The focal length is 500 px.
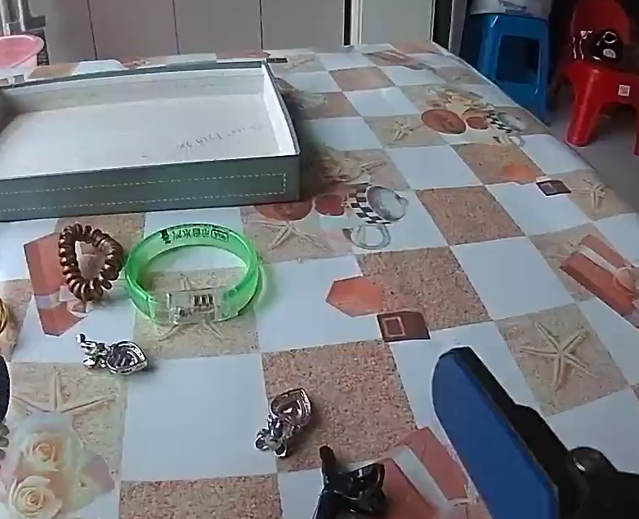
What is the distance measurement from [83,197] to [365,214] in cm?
19.0

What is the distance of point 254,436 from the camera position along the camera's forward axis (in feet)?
0.673

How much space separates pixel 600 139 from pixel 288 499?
6.740 feet

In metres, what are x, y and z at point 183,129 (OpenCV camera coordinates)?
(-0.117, -0.114, 0.417)

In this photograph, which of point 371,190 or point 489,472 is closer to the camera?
point 489,472

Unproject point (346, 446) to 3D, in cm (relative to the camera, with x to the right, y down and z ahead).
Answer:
(1.4, 8.0, 20.4)

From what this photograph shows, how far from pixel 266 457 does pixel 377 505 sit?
0.167 feet

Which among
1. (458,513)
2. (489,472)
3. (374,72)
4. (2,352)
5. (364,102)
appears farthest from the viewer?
(374,72)

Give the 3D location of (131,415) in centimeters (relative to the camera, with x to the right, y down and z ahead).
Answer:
(-8.0, 7.1, 20.5)

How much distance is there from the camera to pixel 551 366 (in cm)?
24.0

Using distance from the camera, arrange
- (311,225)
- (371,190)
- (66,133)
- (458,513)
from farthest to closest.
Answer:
(66,133) → (371,190) → (311,225) → (458,513)

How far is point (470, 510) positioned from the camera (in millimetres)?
181

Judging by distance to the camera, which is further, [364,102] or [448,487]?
[364,102]

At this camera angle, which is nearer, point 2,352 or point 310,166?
point 2,352

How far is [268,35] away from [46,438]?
162.1 centimetres

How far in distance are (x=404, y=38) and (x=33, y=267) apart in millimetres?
1534

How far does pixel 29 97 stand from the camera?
438mm

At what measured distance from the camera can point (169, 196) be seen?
1.051 ft

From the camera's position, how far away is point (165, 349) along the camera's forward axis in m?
0.237

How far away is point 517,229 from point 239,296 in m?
0.198

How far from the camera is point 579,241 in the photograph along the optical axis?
0.319 metres

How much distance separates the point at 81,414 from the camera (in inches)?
7.94

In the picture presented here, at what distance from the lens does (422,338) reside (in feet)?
0.836
